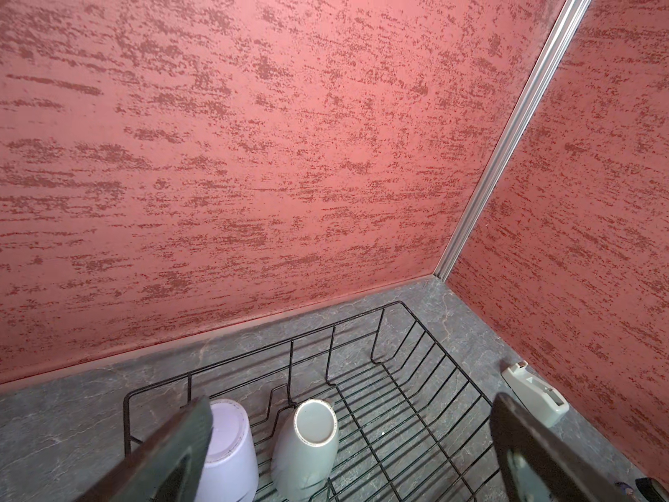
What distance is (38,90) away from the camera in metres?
0.286

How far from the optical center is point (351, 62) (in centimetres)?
40.9

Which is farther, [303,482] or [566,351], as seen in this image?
[566,351]

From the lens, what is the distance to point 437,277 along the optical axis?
0.881 m

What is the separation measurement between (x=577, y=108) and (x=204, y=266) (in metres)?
0.829

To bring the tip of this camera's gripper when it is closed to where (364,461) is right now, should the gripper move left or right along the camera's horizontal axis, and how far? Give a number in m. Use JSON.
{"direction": "right", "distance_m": 0.042}

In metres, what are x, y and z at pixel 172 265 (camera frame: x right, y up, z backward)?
(-0.252, -0.021, -0.458)

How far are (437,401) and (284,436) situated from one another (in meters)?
0.339

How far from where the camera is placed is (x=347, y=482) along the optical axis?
40.9 centimetres

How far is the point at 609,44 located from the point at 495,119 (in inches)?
9.03

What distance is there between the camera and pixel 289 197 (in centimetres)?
48.9

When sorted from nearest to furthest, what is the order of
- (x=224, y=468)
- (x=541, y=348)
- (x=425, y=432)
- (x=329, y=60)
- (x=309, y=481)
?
(x=224, y=468) → (x=309, y=481) → (x=329, y=60) → (x=425, y=432) → (x=541, y=348)

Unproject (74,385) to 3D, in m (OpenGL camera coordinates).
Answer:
(-0.381, -0.184, -0.437)

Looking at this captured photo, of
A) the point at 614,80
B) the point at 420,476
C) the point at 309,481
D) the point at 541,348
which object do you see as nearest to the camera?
the point at 309,481

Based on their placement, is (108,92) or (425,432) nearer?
(108,92)

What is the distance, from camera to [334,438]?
32.9 cm

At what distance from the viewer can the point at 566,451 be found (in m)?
0.066

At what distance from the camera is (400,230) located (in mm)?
704

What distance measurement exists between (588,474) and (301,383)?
50.0 cm

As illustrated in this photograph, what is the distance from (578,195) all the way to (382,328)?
0.531m

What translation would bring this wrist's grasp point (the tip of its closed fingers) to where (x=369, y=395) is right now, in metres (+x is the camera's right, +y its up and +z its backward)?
(0.061, -0.202, -0.430)

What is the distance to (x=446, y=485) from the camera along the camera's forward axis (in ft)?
1.422

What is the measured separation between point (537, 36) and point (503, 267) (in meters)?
0.515

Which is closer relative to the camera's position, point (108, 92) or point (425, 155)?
point (108, 92)

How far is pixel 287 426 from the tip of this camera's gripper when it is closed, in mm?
295

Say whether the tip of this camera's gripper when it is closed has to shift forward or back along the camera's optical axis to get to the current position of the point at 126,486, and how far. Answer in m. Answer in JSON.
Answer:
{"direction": "back", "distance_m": 0.032}

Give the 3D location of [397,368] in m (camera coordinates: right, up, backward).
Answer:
(0.133, -0.230, -0.586)
